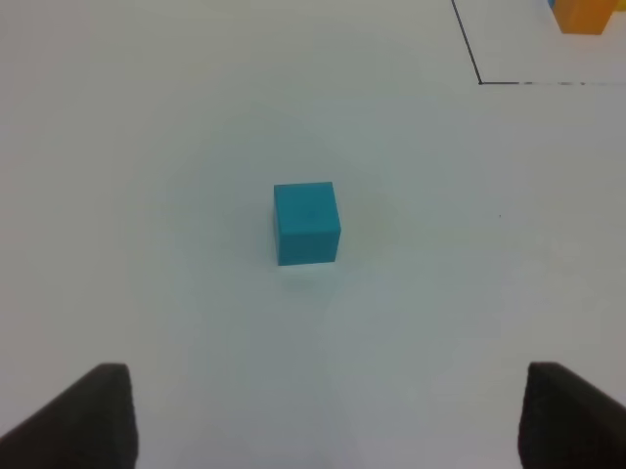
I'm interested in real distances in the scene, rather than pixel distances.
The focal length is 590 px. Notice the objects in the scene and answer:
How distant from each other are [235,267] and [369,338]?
101mm

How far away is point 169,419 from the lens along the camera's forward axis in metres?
0.339

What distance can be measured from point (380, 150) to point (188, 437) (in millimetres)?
252

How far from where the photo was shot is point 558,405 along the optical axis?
106 mm

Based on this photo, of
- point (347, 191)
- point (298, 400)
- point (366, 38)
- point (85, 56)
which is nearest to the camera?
point (298, 400)

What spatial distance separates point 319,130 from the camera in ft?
1.545

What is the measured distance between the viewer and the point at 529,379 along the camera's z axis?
11.9cm

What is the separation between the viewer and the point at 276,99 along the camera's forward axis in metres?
0.486

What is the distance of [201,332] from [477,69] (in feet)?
1.096

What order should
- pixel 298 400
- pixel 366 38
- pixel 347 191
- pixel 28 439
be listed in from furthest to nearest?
pixel 366 38
pixel 347 191
pixel 298 400
pixel 28 439

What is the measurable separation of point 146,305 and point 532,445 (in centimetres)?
30.0

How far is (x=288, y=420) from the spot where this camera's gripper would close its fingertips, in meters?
0.233

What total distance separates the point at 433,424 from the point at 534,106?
11.52 inches

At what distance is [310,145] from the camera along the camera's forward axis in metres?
0.462

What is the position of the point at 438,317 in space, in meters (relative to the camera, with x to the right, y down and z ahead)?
(0.078, 0.051, 0.387)

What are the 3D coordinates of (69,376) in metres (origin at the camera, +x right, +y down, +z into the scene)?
(-0.145, 0.081, 0.349)

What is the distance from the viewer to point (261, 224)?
1.370 ft

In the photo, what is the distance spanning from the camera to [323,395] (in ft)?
1.158

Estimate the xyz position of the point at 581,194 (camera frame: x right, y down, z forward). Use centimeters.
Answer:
(19.9, -3.3, 45.3)

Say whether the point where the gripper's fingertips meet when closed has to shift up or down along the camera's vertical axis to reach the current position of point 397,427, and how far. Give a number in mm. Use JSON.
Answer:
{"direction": "down", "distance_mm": 80}

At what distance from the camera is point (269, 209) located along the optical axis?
1.394 ft

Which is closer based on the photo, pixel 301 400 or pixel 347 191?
pixel 301 400

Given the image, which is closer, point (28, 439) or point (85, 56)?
point (28, 439)

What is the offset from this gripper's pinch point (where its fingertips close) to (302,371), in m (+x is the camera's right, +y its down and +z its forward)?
(-0.013, 0.051, 0.237)

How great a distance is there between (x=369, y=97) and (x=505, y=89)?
0.391ft

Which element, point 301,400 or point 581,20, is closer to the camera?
point 301,400

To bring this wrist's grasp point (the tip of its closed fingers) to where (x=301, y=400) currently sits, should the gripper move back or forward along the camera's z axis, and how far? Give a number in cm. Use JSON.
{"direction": "forward", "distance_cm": 22.7}
